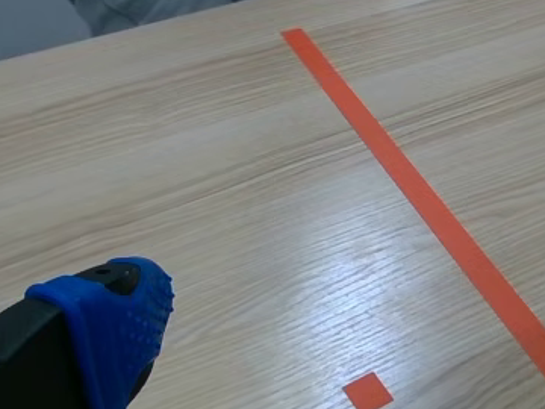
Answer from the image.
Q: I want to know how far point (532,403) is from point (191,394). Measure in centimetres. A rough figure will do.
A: about 18 cm
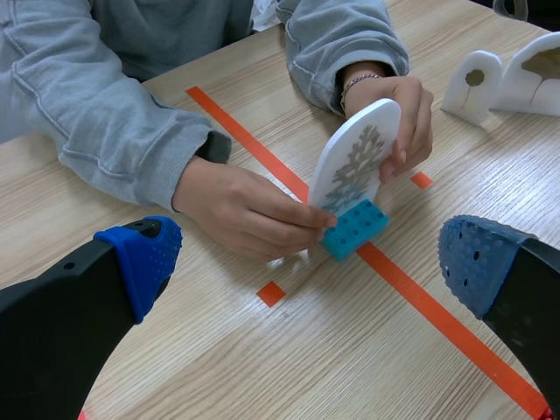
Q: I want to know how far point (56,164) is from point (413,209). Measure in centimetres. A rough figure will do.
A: about 43 cm
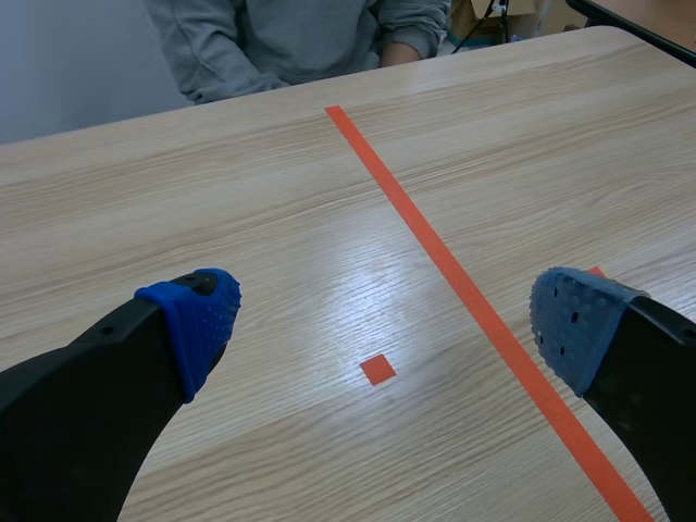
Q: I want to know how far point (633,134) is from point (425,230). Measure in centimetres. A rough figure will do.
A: about 32 cm
